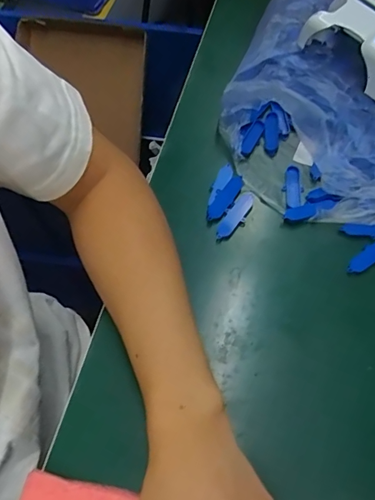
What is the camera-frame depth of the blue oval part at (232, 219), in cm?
40.6
